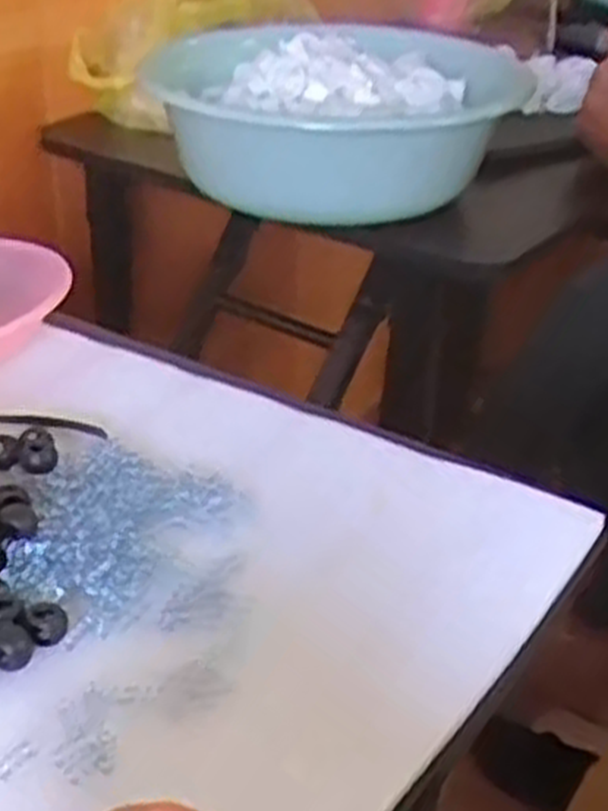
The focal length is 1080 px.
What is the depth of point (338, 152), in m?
0.78
